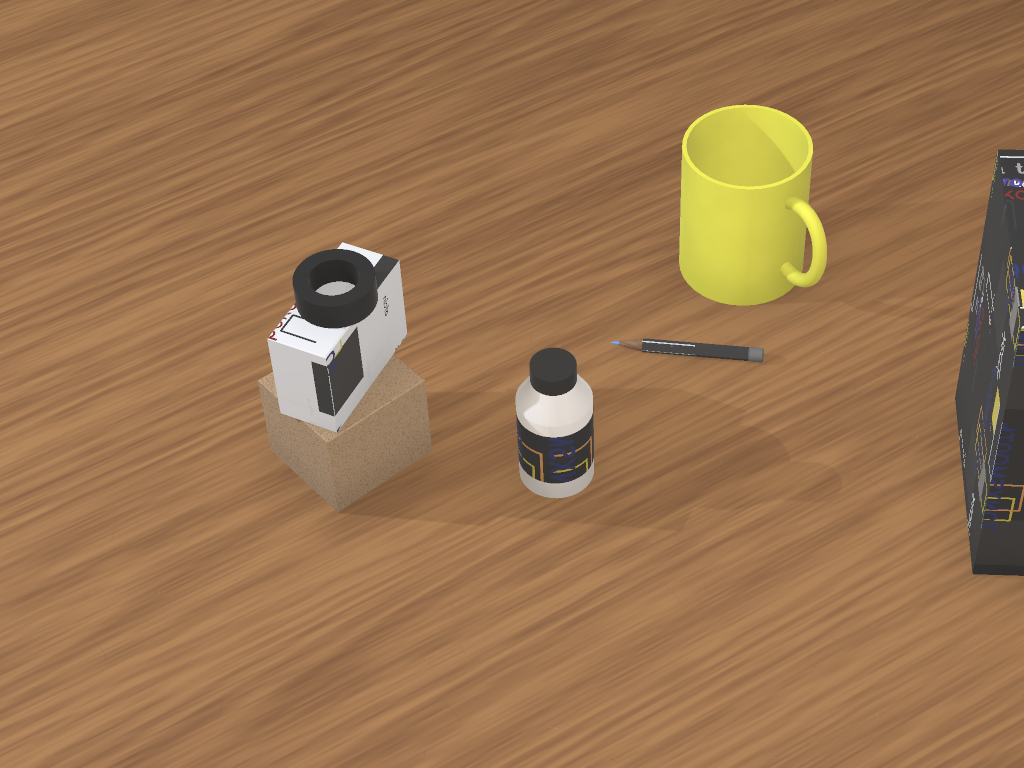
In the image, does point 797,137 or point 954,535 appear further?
point 797,137

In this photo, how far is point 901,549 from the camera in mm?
1323

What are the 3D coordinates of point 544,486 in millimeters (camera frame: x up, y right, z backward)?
(-67, 21, -1357)

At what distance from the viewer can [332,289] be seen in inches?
51.41

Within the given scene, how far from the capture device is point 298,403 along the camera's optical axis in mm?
1312

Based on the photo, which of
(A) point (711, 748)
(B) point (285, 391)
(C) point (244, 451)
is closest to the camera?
(A) point (711, 748)

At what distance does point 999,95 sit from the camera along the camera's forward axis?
5.342 feet

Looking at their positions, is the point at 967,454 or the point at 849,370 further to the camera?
the point at 849,370

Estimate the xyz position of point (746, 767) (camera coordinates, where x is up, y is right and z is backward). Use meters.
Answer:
(-0.225, 0.138, -1.216)

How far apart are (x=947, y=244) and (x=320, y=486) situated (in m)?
0.499

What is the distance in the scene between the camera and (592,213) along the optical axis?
1.553 m

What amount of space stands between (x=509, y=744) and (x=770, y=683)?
0.163m

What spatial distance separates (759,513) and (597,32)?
1.719 feet

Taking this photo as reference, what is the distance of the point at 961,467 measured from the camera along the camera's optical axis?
136.8 centimetres

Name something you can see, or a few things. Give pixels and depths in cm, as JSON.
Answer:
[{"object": "box", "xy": [337, 356], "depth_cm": 128.0}, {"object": "pencil", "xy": [695, 349], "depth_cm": 144.0}]

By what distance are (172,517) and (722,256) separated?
420 mm

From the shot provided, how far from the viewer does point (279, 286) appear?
1.512 metres

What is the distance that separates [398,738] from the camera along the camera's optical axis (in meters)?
1.240
